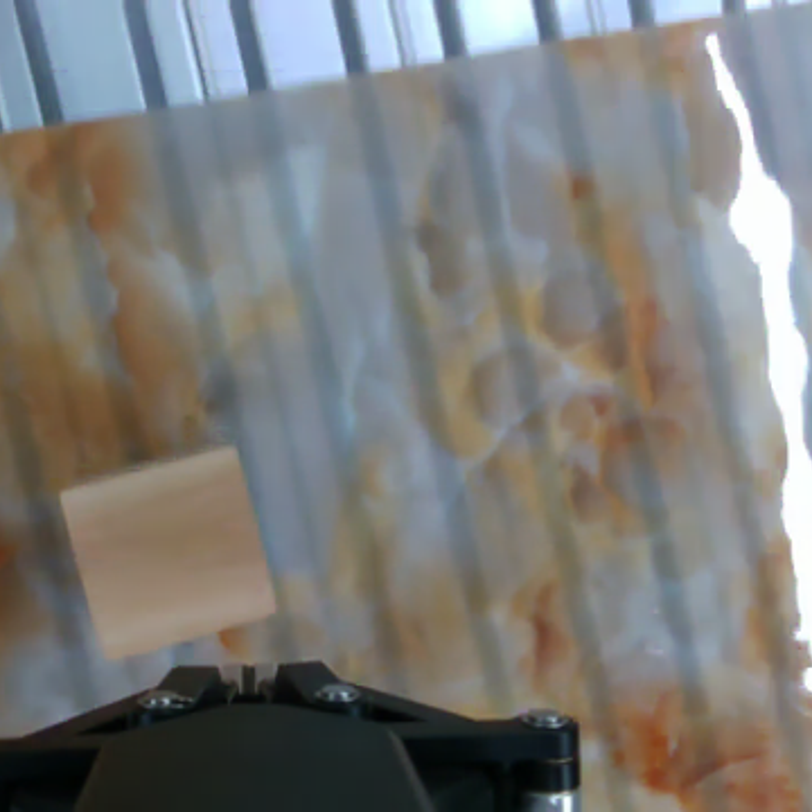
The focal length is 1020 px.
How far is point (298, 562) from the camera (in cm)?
40.5
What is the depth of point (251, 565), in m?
0.34
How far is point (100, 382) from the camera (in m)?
0.39
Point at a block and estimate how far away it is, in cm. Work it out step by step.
Position in the image: (165, 540)
Edge pixels: (82, 577), (256, 528)
Apparent span = sqrt((256 - 82)**2 + (577 - 528)**2) = 181 px
Real span ~ 6.0 cm
Distance from the camera = focal length * real span / apparent span = 1020 * 6.0 / 181 = 33.8 cm
